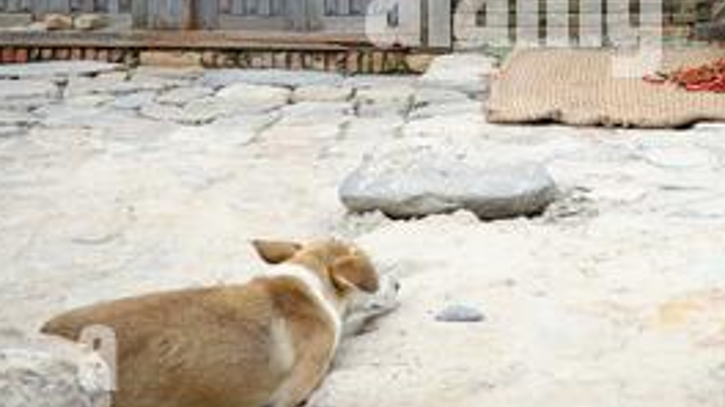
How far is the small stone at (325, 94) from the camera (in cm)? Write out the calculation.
Endpoints: (291, 94), (353, 93)
Real size ≈ 31.0 cm
Size in pixels = √((353 − 291)² + (94 − 93)²) = 62 px
Focal length ≈ 1290 px
Depth = focal length × real size / size in pixels = 1290 × 31.0 / 62 = 645.0 cm
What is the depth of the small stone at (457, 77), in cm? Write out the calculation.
Endpoints: (427, 65), (492, 78)
Real size ≈ 33.1 cm
Size in pixels = √((492 − 427)² + (78 − 65)²) = 66 px
Depth = focal length × real size / size in pixels = 1290 × 33.1 / 66 = 647.0 cm
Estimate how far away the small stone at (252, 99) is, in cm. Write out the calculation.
Endpoints: (214, 97), (289, 97)
Real size ≈ 36.9 cm
Size in pixels = 289 − 214 = 75 px
Depth = focal length × real size / size in pixels = 1290 × 36.9 / 75 = 634.7 cm
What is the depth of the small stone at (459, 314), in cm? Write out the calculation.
Endpoints: (434, 315), (484, 315)
Real size ≈ 11.5 cm
Size in pixels = 484 − 434 = 50 px
Depth = focal length × real size / size in pixels = 1290 × 11.5 / 50 = 296.7 cm
